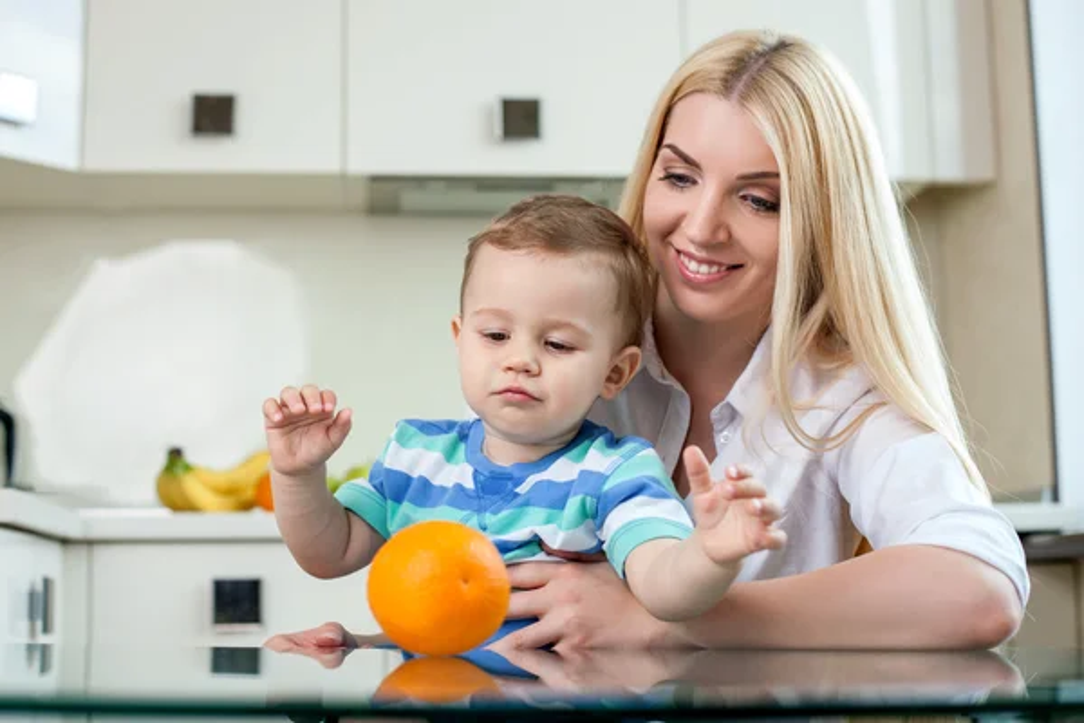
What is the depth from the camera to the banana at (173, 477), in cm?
289.5
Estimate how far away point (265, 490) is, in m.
2.817
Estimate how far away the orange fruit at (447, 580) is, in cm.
75.9
